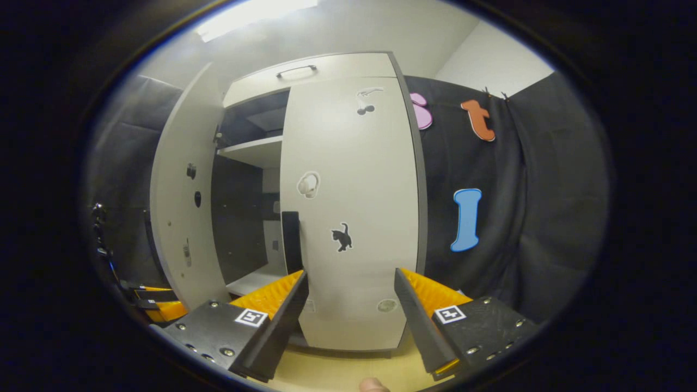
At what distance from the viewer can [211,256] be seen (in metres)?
0.321

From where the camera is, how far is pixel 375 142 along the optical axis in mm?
307

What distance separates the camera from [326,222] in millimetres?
307

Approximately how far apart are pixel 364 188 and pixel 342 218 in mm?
72

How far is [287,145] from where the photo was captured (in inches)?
12.86

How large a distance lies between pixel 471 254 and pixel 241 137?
108.1 centimetres

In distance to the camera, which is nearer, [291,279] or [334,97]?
[291,279]

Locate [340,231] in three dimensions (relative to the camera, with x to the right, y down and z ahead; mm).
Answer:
(-16, 64, 304)

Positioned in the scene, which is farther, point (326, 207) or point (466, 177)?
point (466, 177)

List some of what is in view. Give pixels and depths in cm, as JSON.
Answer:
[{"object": "shelf", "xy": [253, 151], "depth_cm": 41.2}]

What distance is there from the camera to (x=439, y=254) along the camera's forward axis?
2.157ft

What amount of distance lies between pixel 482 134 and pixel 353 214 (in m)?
0.811

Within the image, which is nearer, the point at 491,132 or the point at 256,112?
the point at 256,112

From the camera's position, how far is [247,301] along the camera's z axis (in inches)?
3.32

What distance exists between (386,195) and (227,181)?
0.454 m

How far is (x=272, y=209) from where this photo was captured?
1.960 feet

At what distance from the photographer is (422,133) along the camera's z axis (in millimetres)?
655

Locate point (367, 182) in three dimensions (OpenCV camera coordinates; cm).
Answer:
(3.2, -3.4, 30.4)
